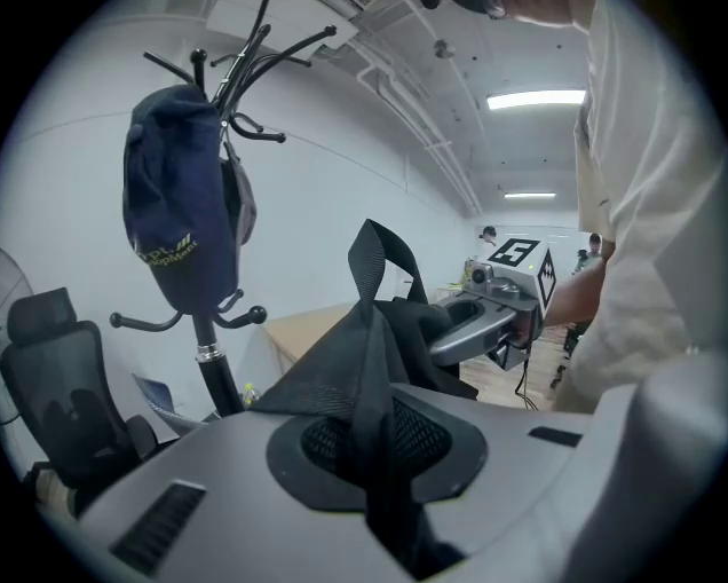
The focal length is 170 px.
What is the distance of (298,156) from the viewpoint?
1.11 m

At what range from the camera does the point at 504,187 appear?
3480 millimetres

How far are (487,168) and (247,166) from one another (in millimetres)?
4817

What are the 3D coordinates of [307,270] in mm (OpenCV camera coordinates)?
(-444, -162, 1310)

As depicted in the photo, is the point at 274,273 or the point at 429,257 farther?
the point at 429,257

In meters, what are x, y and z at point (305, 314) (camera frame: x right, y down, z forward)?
(-0.443, 0.172, 1.251)

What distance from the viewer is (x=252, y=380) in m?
1.01

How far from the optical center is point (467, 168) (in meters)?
3.08

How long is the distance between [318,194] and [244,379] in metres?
1.52

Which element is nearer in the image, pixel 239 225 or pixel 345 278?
pixel 239 225

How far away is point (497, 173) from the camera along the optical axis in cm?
317.8

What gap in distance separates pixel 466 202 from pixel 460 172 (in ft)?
4.61

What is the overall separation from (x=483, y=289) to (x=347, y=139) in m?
1.97

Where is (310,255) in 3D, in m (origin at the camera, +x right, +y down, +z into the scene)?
(-0.422, -0.282, 1.321)

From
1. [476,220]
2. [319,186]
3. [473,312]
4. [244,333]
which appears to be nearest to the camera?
[473,312]

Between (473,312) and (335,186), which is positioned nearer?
(473,312)

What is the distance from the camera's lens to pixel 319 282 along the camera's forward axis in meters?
1.40

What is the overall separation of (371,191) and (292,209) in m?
0.94

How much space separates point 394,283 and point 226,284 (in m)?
2.09

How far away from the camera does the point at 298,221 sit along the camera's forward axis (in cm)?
121.3

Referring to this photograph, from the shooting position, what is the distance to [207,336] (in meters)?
0.20

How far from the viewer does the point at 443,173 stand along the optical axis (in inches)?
119.86

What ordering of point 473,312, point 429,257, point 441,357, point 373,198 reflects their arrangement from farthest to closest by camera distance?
point 429,257, point 373,198, point 473,312, point 441,357
